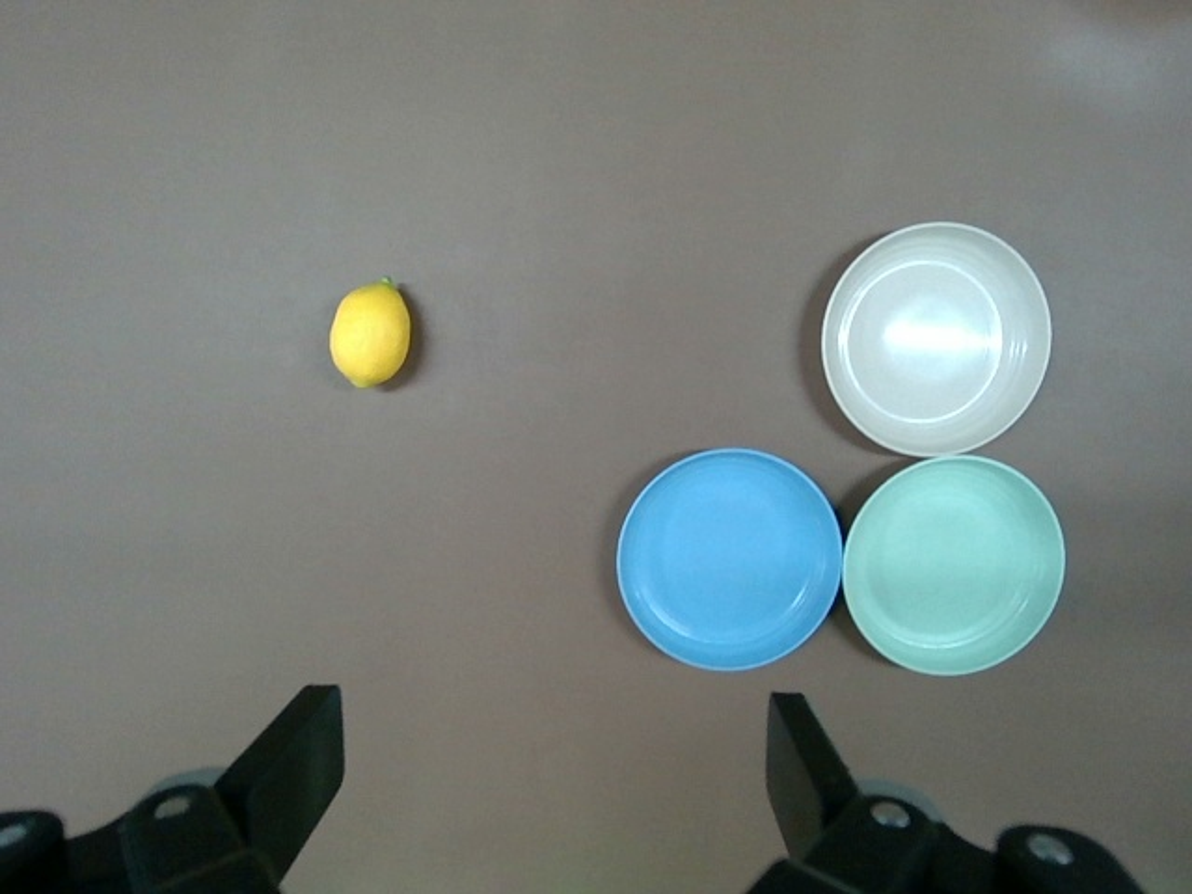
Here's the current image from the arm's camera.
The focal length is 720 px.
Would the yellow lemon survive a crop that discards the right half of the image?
Yes.
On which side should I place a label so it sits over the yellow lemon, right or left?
Left.
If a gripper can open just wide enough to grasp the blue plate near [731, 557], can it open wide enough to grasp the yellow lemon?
Yes.
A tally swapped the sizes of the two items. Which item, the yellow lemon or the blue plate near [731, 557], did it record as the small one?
The blue plate.
